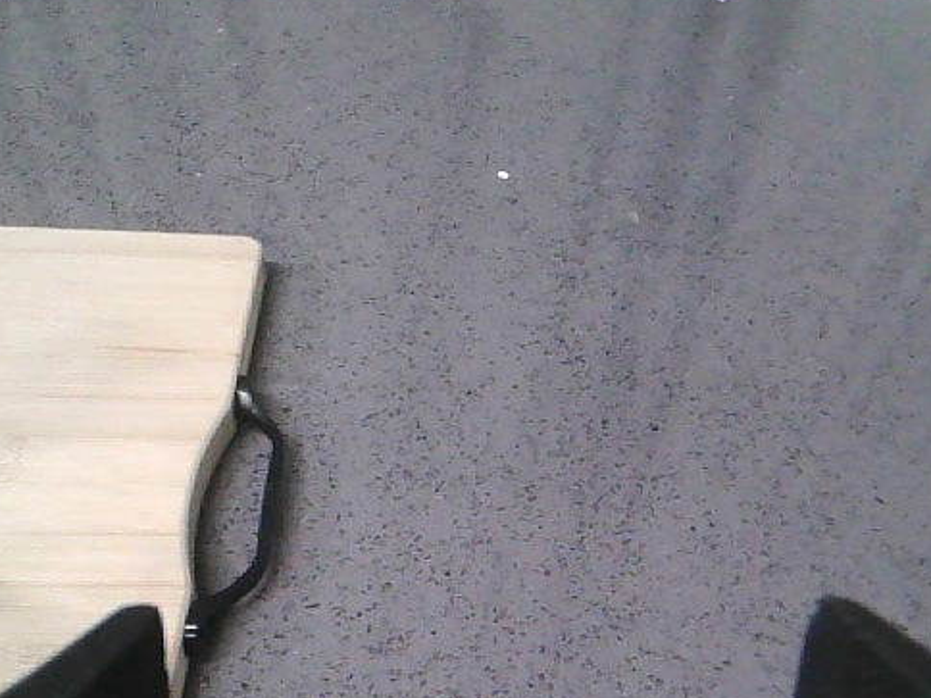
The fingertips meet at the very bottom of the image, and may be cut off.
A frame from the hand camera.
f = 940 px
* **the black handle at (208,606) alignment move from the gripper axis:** 90 millimeters to the left / 90 millimeters down.
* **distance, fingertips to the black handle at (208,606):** 203 millimeters.
